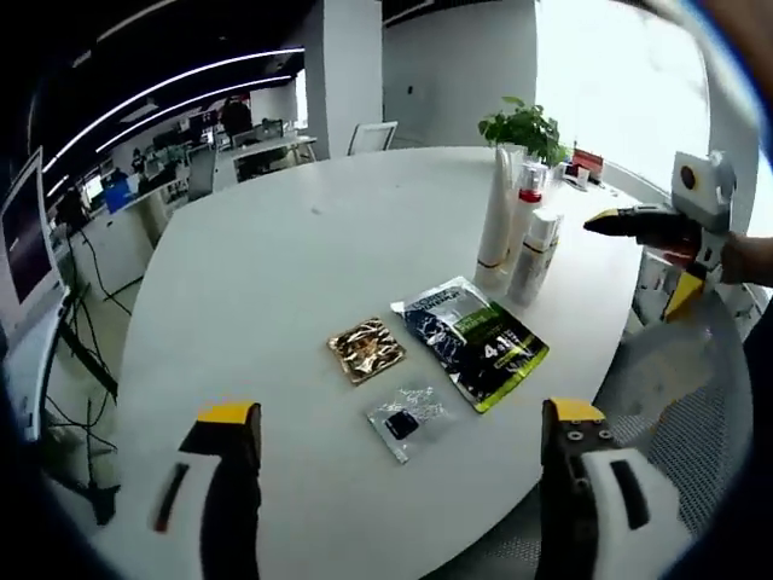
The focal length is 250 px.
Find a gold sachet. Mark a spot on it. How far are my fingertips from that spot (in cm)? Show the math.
Where the fingertips would meet: at (386, 386), depth ≈ 12.4 cm
Gold sachet: at (367, 348), depth ≈ 25.8 cm
Forward = object depth - fingertip depth = 25.8 - 12.4 = 13.4 cm
Right of the fingertips ≈ -2.2 cm
Down from the fingertips ≈ 1.2 cm
Straight-line distance = √(forward² + right² + down²) = √(13.4² + (-2.2)² + 1.2²) = 13.6 cm
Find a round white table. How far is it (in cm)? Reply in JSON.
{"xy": [278, 242], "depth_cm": 43.6}
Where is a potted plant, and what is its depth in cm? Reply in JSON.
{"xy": [524, 127], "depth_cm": 74.1}
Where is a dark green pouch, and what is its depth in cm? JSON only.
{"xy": [474, 341], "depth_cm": 25.7}
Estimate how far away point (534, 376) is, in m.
0.223
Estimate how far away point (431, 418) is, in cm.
19.8
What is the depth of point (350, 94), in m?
2.196
